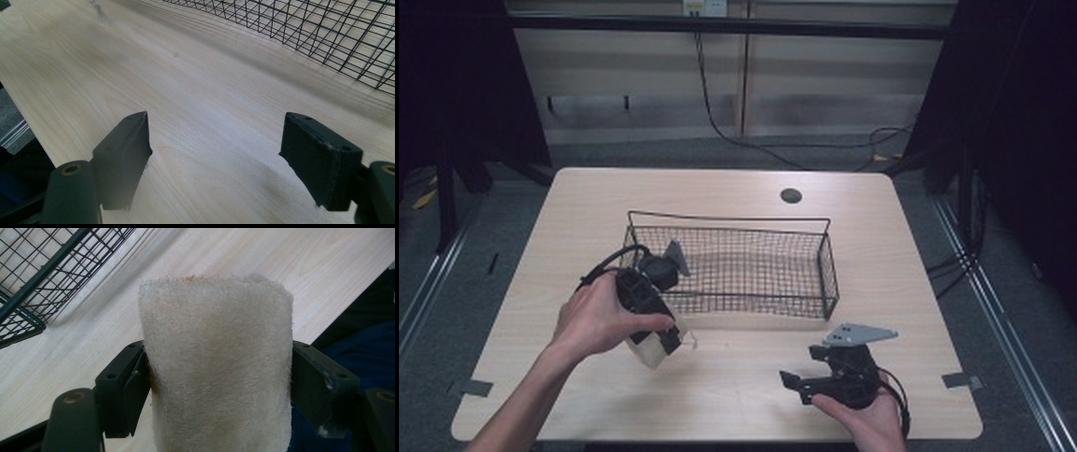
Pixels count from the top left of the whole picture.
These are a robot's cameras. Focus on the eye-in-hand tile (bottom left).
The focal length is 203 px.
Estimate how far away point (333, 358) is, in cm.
28.8
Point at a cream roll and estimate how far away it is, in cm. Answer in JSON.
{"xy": [216, 363], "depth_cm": 7.1}
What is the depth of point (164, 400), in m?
0.078
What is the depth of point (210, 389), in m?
0.073
